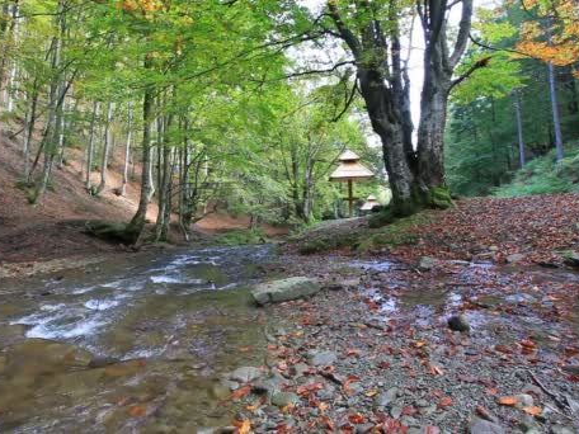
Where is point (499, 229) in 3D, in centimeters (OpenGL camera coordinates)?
(408, -24, -735)

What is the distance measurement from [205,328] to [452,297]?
115 inches

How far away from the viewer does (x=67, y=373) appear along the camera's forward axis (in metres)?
3.05

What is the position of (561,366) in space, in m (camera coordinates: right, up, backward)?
(1.91, -1.05, -2.68)

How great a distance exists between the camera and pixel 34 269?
25.2ft

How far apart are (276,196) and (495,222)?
13099 millimetres

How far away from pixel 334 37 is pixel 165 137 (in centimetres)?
656

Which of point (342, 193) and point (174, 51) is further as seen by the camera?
point (342, 193)

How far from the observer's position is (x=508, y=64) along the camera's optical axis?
10.8 meters

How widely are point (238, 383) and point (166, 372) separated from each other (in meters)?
0.68

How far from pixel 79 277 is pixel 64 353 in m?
4.22

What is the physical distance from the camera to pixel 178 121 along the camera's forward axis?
1448 cm

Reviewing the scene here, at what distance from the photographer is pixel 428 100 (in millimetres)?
9533

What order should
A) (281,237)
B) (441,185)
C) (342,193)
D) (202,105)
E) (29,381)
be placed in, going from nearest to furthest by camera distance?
(29,381) → (441,185) → (202,105) → (281,237) → (342,193)

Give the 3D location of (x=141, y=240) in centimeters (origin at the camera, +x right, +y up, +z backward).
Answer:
(-532, -84, -1270)

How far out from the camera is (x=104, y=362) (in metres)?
3.30

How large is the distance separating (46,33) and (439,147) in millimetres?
11301

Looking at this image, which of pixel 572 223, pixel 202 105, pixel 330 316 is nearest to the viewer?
pixel 330 316

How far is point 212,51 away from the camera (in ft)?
24.8

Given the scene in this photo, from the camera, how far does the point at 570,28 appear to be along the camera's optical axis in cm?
1423

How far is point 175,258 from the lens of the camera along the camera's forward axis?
33.4ft

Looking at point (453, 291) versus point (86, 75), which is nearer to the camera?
point (453, 291)

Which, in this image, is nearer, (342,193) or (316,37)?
(316,37)
